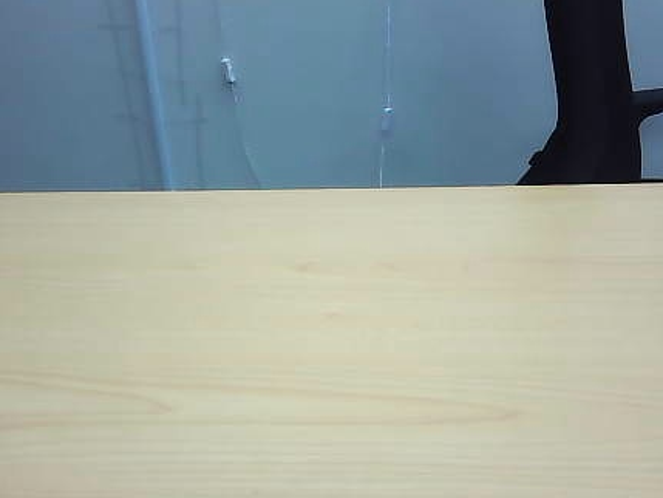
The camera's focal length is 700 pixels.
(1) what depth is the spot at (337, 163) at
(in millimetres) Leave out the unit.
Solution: 2037
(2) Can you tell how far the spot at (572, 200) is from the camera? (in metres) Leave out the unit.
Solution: 0.695
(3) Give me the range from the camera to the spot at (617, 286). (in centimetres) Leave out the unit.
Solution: 52.0
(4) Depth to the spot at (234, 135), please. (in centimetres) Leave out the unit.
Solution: 203.8
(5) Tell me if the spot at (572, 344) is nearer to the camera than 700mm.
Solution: Yes.
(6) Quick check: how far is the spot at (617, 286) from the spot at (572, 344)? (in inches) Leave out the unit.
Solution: 3.7
